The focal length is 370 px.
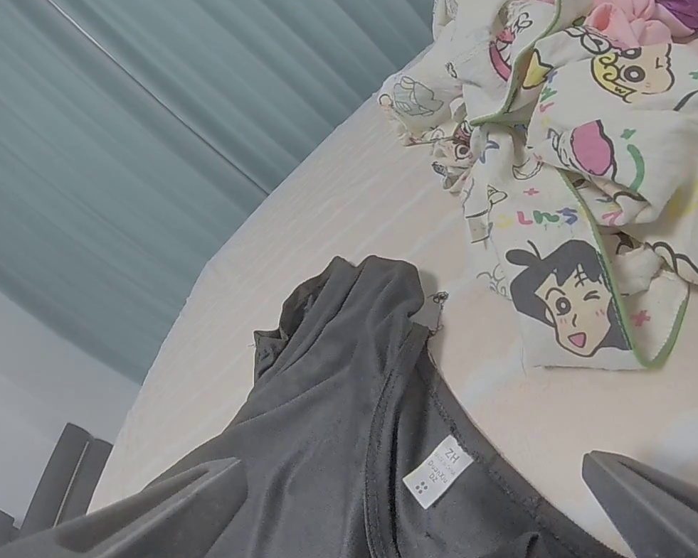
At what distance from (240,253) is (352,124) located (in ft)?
1.58

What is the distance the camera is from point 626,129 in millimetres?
102

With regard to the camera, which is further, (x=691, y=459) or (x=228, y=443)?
(x=228, y=443)

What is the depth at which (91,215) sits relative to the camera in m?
1.72

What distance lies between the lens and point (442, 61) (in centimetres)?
21.9

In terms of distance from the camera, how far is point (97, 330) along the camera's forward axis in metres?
2.15

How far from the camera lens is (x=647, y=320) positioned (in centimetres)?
11.9

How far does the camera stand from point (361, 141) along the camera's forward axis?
0.75 metres

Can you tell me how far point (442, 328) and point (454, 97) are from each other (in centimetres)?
16.7

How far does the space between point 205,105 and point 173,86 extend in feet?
0.54

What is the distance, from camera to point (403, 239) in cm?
32.7

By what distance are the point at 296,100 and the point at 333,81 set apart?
0.17 metres

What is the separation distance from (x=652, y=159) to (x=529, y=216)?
0.05m

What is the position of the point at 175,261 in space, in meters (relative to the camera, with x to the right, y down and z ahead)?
(-0.925, -0.089, 1.900)

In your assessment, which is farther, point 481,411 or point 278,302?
point 278,302

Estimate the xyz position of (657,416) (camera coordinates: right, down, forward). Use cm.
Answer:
(10.9, 5.1, 9.9)

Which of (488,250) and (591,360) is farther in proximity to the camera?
(488,250)

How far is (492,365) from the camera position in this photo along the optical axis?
0.565ft

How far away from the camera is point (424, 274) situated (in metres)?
0.27

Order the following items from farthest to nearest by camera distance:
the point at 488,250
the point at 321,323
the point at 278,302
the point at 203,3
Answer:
the point at 203,3
the point at 278,302
the point at 321,323
the point at 488,250

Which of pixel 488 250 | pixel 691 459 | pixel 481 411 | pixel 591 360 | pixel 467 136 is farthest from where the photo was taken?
pixel 467 136

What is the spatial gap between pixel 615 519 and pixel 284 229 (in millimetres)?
738

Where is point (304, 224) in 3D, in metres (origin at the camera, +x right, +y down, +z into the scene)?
(-0.078, -0.093, 0.638)
